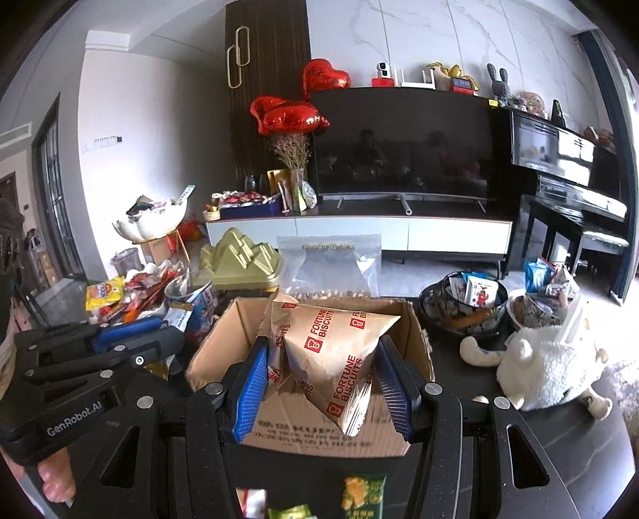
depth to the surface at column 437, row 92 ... 1072 millimeters.
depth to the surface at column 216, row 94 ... 2590 millimeters.
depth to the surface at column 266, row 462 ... 245 millimeters.
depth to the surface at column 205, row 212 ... 1463 millimeters.
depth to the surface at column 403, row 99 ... 1154 millimeters.
